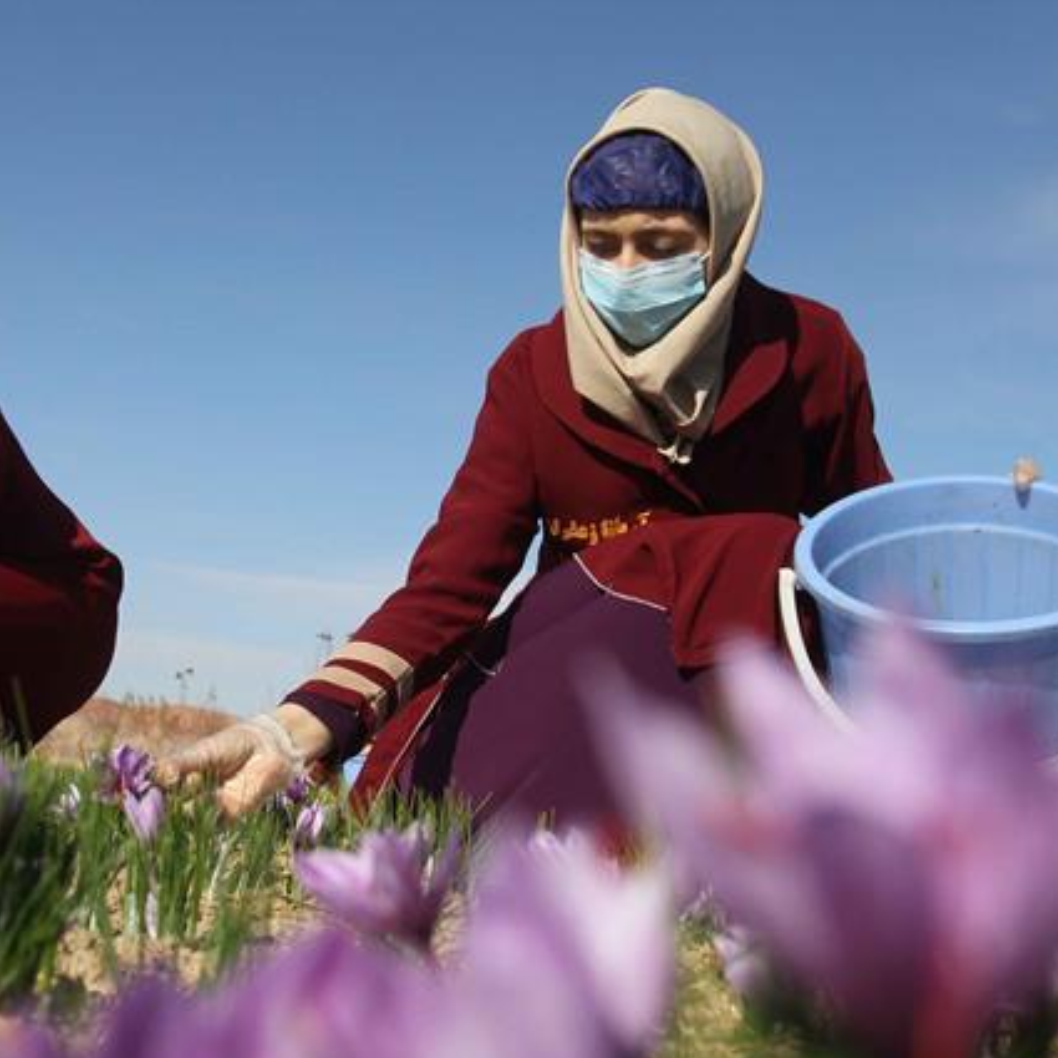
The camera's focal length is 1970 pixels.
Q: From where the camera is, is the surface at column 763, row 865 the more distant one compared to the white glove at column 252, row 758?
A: no
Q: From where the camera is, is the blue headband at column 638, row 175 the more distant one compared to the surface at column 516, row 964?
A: yes
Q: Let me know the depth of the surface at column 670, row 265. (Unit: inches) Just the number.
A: 85.0
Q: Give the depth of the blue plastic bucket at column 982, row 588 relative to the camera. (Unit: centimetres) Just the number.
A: 201.9
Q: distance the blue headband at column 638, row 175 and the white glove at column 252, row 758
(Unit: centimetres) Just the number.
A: 80.2
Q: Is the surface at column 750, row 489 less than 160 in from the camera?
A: yes
